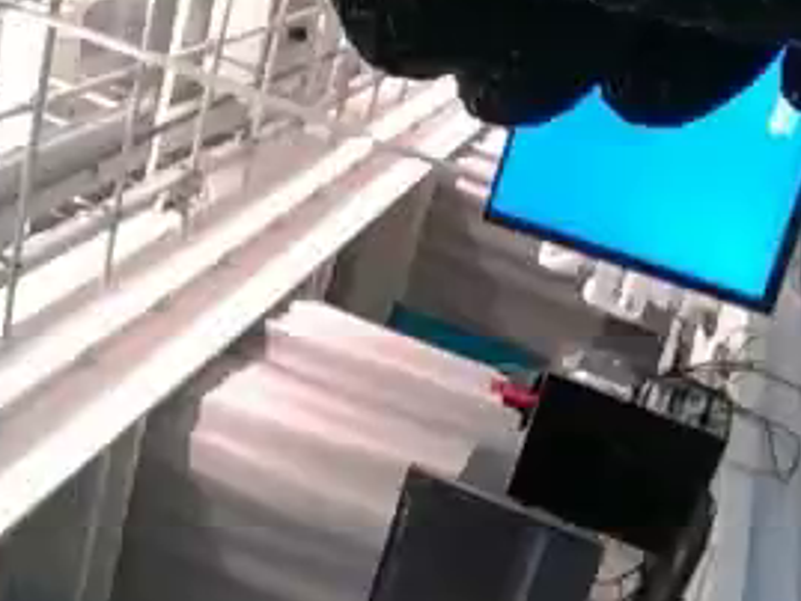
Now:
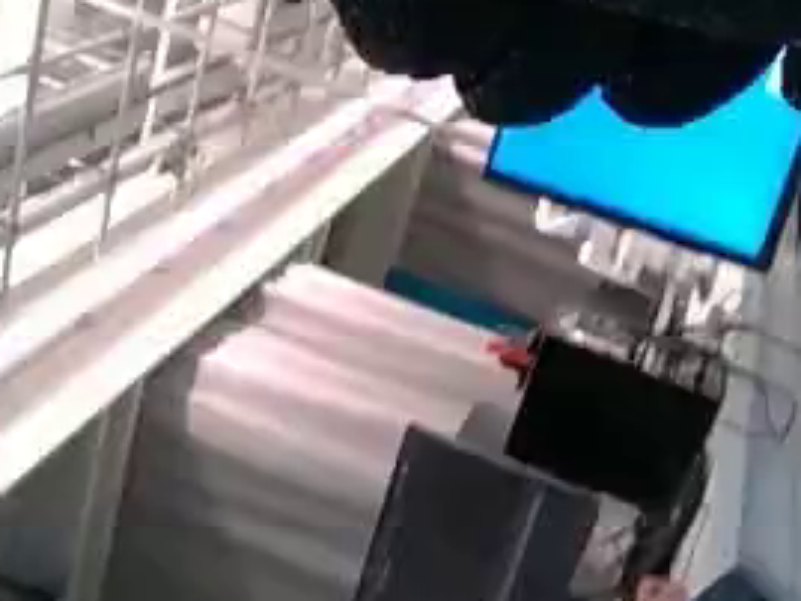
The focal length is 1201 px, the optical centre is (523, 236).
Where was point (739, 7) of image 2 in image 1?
on the gripper
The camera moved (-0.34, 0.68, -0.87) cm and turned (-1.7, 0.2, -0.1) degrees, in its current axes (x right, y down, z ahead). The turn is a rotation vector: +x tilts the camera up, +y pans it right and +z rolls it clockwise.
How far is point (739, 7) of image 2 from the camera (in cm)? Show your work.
Same point in image 1: it moves with the camera, so can't triangulate
Depth by eye: about 6.9 cm
